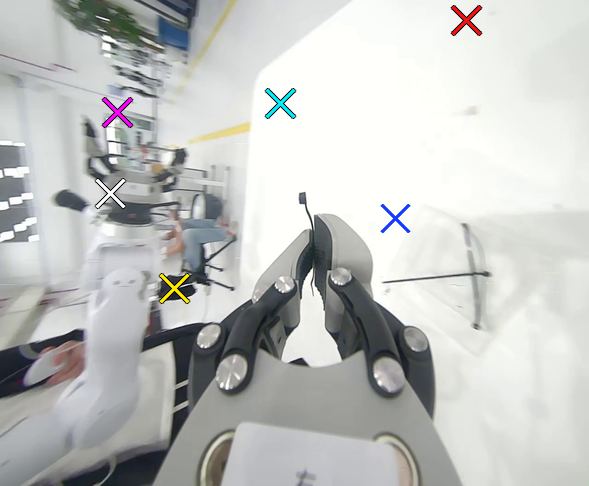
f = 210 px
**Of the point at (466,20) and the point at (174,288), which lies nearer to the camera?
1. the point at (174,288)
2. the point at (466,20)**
2

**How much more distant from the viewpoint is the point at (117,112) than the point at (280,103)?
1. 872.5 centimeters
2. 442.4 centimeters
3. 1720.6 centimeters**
2

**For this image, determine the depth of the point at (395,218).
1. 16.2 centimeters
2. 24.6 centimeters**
2

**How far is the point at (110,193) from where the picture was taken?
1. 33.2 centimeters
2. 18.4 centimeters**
1

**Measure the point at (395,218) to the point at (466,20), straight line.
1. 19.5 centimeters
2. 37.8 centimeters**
1

